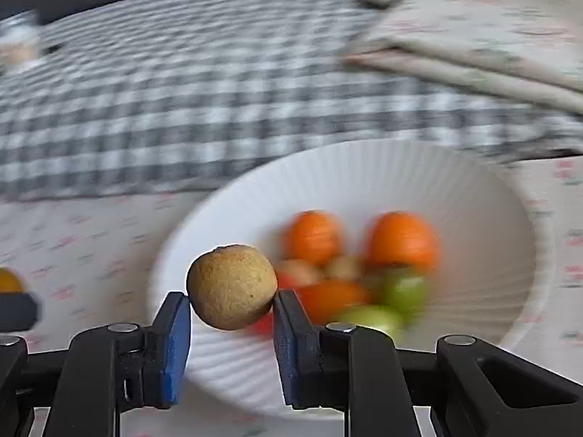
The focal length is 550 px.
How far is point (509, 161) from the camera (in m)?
0.346
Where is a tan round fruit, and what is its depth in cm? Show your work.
Pixel: (230, 282)
Edge pixels: (217, 248), (247, 325)
Span in pixels = sqrt((247 - 217)**2 + (325 - 248)**2) = 83 px
Actual span ~ 2.1 cm
Distance = focal length * actual span / span in pixels = 550 * 2.1 / 83 = 13.9 cm
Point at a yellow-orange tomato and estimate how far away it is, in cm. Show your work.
Pixel: (315, 233)
Edge pixels: (284, 236), (341, 240)
Span in pixels = sqrt((341 - 284)**2 + (240 - 236)**2) = 57 px
Actual span ~ 3.4 cm
Distance = focal length * actual span / span in pixels = 550 * 3.4 / 57 = 32.8 cm
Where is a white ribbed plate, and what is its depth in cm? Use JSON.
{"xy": [494, 259], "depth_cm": 26.5}
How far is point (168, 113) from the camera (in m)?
0.477
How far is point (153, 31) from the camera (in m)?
0.720
